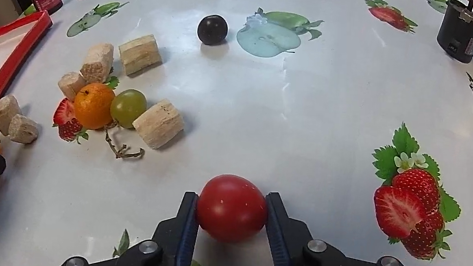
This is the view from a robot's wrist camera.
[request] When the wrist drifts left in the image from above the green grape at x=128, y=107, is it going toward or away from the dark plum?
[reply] away from
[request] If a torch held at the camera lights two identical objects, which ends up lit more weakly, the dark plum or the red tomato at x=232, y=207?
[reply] the dark plum
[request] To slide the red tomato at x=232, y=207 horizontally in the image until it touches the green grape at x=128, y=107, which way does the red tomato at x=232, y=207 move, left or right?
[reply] left
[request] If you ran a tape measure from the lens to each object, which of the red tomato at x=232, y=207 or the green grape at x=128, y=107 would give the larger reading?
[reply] the green grape
